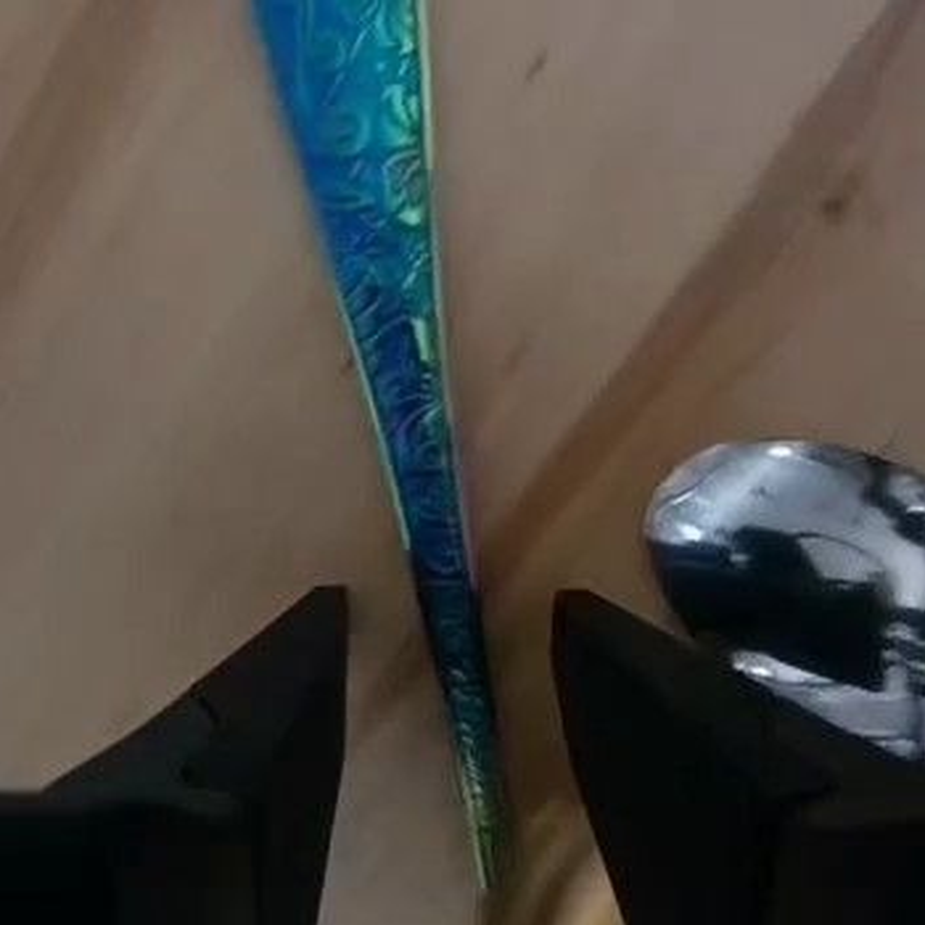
The side offset from the fingertips to the silver spoon bowl @ (854, 595) works out to 4.7 cm right.
